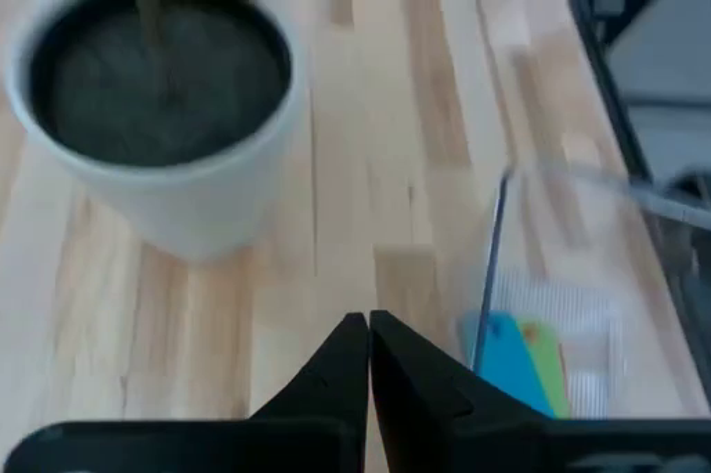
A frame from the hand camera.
How much do I need to move up or down, in my own frame, to center the gripper on the white pot located at 157,126? Report lengths in cm.
Answer: 4.0 centimetres up
Along the approach direction, how far is the white pot located at 157,126 past the fingertips? Report lengths in cm.
Answer: ~12.3 centimetres
What lateral correction lines the TCP up with the white pot located at 157,126? Report lengths in cm.
Answer: 9.1 centimetres to the left
